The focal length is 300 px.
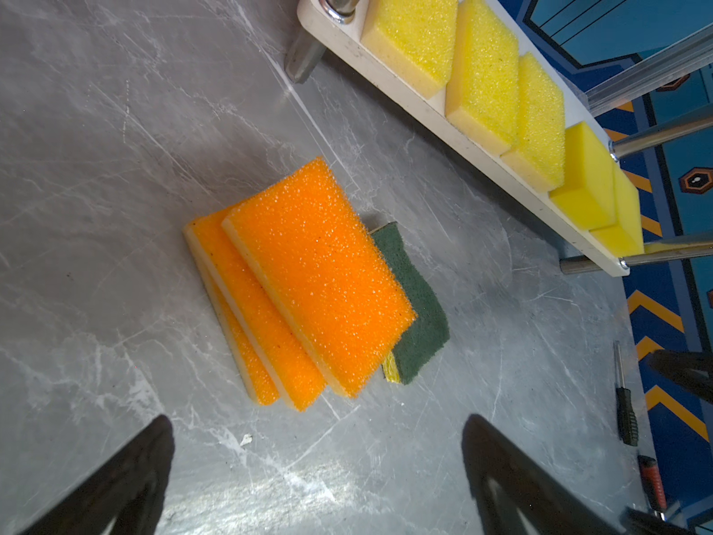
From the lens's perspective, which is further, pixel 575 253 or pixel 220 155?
pixel 575 253

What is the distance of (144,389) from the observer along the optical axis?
159mm

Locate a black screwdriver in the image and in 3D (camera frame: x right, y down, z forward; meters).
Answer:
(625, 417), at (0.400, 0.210, 0.511)

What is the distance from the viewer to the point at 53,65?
0.152 m

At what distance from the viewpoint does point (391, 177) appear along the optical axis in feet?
0.997

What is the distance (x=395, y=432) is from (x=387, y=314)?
0.126 m

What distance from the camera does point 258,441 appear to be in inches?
7.60

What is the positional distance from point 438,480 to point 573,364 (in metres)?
0.294

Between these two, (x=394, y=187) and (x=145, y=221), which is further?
(x=394, y=187)

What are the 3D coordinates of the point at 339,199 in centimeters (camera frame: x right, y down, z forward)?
(-1.1, -3.9, 18.0)

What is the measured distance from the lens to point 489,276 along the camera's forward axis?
14.81 inches

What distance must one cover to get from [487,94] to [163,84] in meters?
0.245

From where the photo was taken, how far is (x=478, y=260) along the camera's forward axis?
369 mm

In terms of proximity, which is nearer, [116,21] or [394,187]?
[116,21]

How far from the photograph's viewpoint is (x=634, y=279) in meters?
0.670

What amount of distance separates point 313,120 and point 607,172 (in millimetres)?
328

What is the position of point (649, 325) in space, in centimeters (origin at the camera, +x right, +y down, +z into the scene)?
(54.9, 10.2, 64.8)

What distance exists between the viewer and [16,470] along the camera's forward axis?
124 millimetres
